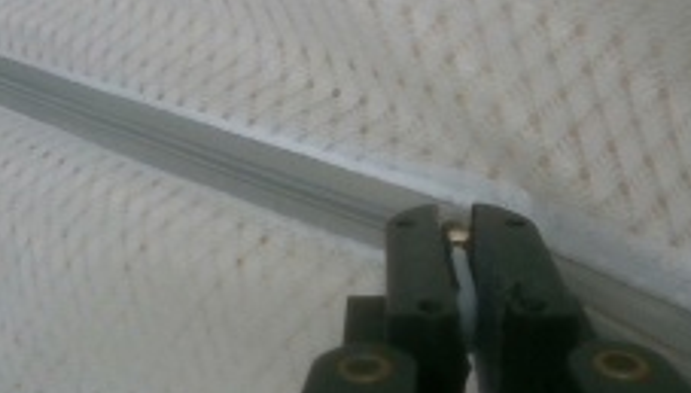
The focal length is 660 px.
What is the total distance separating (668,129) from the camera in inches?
4.46

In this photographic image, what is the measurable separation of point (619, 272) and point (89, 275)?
0.141m

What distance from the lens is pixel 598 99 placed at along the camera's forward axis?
12.1cm

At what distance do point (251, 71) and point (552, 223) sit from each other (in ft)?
0.301

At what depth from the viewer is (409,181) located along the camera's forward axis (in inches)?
5.91

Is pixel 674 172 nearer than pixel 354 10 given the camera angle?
Yes

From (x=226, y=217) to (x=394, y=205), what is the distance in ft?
0.154

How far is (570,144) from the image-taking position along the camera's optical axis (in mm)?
123

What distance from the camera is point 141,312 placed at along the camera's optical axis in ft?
0.598

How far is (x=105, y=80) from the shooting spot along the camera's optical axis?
202 millimetres

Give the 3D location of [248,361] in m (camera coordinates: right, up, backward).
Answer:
(-0.024, -0.041, -0.167)

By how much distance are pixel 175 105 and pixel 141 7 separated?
0.107 ft

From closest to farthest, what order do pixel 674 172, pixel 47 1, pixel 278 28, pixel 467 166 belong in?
pixel 674 172, pixel 467 166, pixel 278 28, pixel 47 1

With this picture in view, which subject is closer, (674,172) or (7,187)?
(674,172)

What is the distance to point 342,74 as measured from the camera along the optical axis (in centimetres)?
16.5

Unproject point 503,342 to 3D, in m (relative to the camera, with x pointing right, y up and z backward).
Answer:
(0.018, -0.017, -0.074)

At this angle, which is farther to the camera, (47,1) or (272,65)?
(47,1)

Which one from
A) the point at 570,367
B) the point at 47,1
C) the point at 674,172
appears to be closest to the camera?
the point at 570,367

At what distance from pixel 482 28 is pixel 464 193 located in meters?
0.035

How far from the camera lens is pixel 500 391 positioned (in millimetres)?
75

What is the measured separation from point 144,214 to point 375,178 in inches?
2.67

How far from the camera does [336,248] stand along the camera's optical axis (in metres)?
0.157

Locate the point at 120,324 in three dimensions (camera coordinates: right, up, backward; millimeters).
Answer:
(-62, -35, -186)
